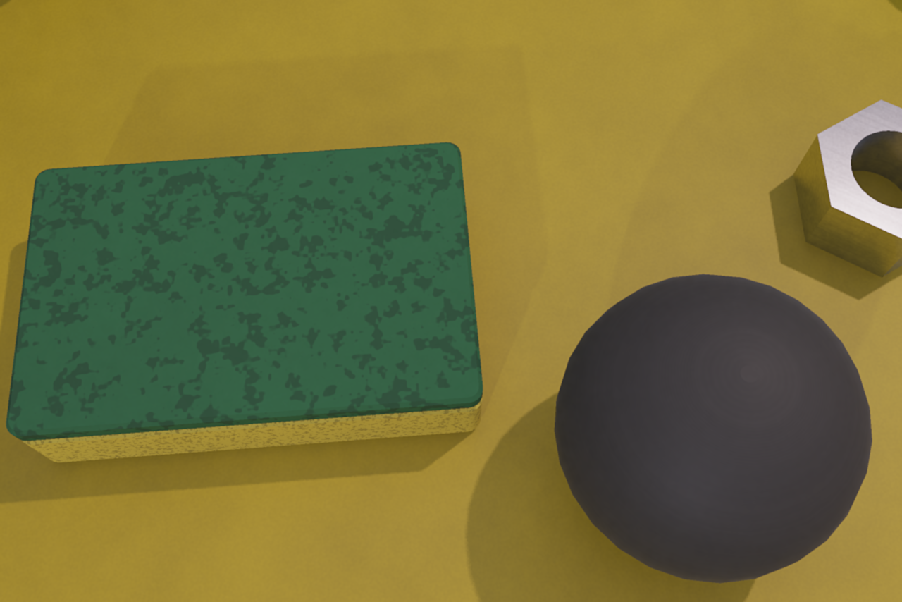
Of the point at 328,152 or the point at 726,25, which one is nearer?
the point at 328,152

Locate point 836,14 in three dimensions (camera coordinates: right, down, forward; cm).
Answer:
(12.1, -9.0, 29.8)

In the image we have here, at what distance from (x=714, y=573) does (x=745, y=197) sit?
12.1 centimetres

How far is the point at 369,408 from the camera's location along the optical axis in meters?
0.219

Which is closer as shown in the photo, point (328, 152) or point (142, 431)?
point (142, 431)

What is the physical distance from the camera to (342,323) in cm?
22.7

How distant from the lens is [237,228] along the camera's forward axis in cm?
23.7

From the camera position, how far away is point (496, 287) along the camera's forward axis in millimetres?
260

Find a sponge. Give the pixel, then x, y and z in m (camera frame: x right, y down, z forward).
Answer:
[246, 304], at (-0.049, 0.001, 0.229)

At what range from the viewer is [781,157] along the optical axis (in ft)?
0.907

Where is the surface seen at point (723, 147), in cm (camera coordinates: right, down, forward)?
(8.0, -4.5, 27.8)

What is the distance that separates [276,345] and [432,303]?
3.8cm

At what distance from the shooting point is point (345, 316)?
0.746 ft

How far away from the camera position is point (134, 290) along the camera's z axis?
0.756ft

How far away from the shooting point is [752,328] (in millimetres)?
184

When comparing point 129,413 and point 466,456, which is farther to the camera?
point 466,456

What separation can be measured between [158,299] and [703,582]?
0.148 metres

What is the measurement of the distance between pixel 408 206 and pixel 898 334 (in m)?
0.136
